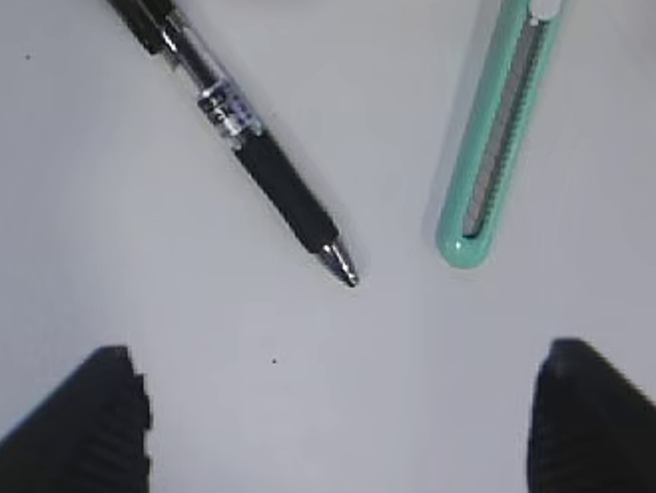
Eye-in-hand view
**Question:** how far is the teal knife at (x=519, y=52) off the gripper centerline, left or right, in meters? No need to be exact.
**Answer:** right by 0.06

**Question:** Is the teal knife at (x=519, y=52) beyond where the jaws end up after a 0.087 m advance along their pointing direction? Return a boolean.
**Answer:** True

